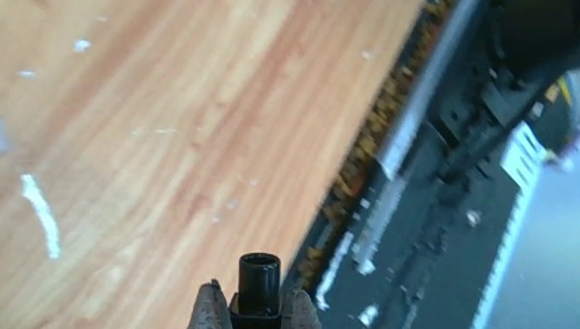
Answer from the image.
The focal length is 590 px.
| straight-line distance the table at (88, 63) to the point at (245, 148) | 8.1 centimeters |
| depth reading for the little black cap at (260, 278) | 12.2 centimeters |
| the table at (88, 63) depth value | 24.3 centimeters |
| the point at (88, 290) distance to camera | 22.7 centimeters |
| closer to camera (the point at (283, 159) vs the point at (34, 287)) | the point at (34, 287) |
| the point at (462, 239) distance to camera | 37.4 centimeters |
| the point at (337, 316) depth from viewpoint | 30.5 centimeters |
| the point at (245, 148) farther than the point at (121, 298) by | 4.9 centimeters |
